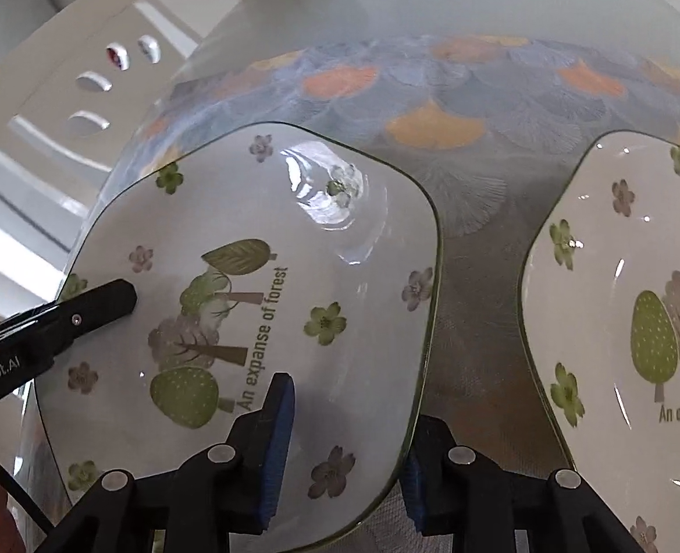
> So which is further, the square white plate at pixel (271, 244) or the patterned tablecloth at pixel (447, 127)?
the patterned tablecloth
> How far off is the patterned tablecloth at pixel (447, 127) from the square white plate at pixel (271, 244)? Roughly is fine.
118 millimetres
> Which one is deeper in the image, the point at (320, 275) or the point at (585, 78)?
the point at (585, 78)
> As seen in the photo, which lies farther from the camera: the point at (642, 281) or the point at (513, 178)?
the point at (513, 178)
> Compare the depth of the point at (509, 249) and the point at (614, 393). Which is farther?
the point at (509, 249)
> What's the camera's distance to the point at (499, 126)? Roughly is fine.
178 millimetres
